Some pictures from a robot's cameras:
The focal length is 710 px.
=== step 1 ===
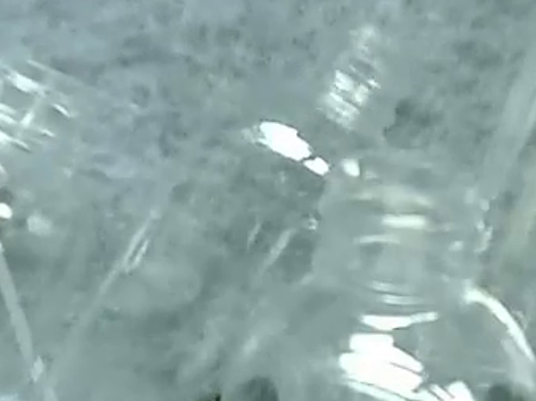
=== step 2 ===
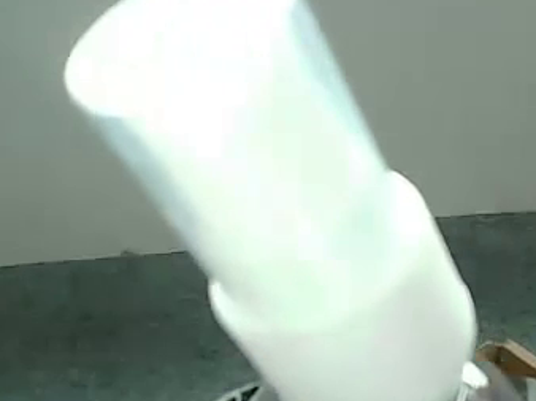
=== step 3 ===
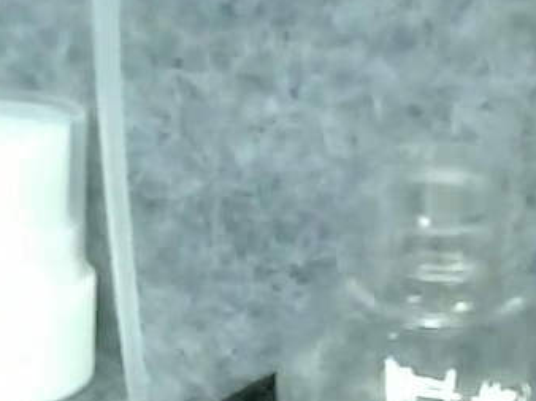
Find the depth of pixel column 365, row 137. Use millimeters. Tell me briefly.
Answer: About 105 millimetres from the camera.
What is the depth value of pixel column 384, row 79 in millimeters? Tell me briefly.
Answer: Maybe 103 millimetres.
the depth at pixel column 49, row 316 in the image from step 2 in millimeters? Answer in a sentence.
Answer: It's about 407 millimetres away.
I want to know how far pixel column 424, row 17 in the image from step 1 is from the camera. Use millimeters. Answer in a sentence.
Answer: The camera is 159 millimetres from pixel column 424, row 17 in the image from step 1.
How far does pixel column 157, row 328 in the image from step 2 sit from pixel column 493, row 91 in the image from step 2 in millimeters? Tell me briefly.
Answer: Best guess: 233 millimetres.
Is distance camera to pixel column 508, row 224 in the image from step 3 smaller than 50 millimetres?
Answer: no
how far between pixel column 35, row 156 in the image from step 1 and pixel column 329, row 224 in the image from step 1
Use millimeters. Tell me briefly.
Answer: Approximately 73 millimetres.
